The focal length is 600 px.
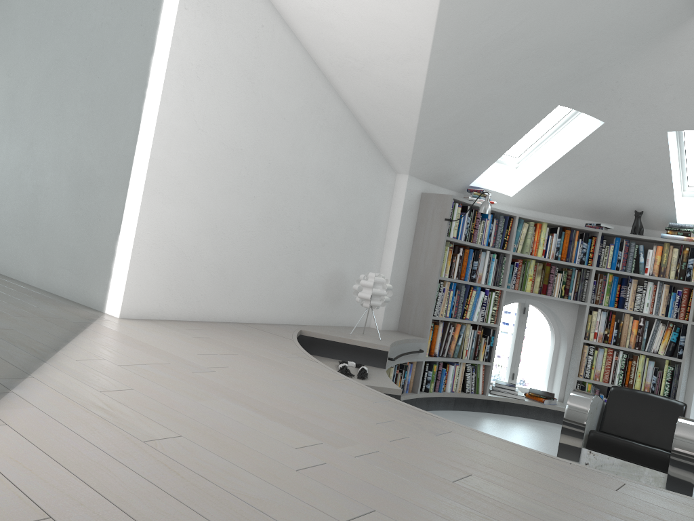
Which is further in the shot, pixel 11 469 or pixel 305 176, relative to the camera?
pixel 305 176

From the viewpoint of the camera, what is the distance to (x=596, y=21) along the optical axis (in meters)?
4.23

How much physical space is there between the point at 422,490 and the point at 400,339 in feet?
11.4

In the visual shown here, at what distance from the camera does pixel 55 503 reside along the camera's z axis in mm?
1234

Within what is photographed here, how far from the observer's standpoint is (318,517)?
138 cm

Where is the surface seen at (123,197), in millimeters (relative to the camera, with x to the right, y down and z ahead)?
(-1413, -286, 3790)

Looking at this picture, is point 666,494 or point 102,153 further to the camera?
point 102,153

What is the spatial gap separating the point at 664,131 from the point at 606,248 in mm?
1373

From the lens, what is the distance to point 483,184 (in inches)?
245

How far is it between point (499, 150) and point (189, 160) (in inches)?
120

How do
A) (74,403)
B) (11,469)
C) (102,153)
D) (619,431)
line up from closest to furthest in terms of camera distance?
1. (11,469)
2. (74,403)
3. (102,153)
4. (619,431)

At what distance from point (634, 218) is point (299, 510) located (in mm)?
5949

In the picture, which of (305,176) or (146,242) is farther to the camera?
(305,176)

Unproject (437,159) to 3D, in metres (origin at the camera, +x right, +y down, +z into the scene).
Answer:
(0.83, -0.76, 5.52)

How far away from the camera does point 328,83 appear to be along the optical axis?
4.82 m

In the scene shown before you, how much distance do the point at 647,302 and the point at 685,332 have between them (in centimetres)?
44

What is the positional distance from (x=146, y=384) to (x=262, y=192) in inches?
92.2

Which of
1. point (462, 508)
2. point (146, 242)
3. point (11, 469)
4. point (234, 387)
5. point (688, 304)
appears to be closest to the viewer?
point (11, 469)

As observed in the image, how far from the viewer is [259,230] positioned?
4.44 metres

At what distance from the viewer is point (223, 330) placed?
12.7ft

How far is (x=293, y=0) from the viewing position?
4156 mm

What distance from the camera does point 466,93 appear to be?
4.63m

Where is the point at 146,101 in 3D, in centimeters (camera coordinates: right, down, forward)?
(-126, -88, 377)
